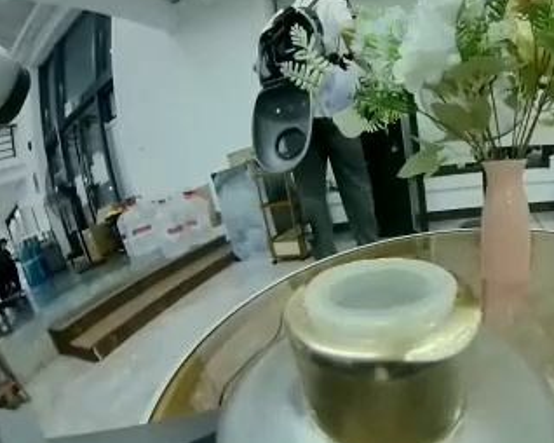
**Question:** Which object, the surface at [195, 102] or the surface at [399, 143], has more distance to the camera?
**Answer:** the surface at [195, 102]

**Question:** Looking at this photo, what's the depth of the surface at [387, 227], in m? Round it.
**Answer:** The surface at [387, 227] sits about 2.0 metres away.

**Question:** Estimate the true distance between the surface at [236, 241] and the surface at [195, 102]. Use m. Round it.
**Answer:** Around 1.7 metres, point to point.

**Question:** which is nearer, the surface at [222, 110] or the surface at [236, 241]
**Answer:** The surface at [236, 241] is closest.

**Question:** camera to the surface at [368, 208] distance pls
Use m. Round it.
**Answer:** Around 1.5 metres.

